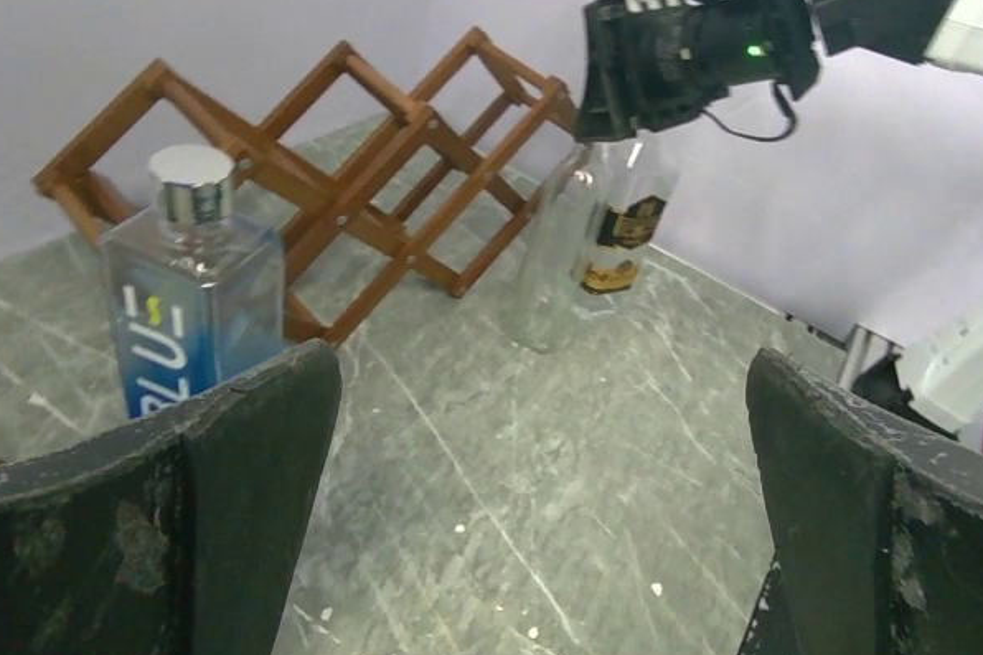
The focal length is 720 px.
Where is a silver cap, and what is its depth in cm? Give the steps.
Pixel: (188, 169)
Edges: (191, 146), (191, 225)
Apparent span = 225 - 146 = 79 px
Real span: about 3.6 cm
Depth = focal length * real span / apparent span = 720 * 3.6 / 79 = 32.8 cm
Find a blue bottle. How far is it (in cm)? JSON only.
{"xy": [193, 259], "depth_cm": 31.4}
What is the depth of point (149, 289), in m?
0.318
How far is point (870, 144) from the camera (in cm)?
79.8
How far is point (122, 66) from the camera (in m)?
0.656
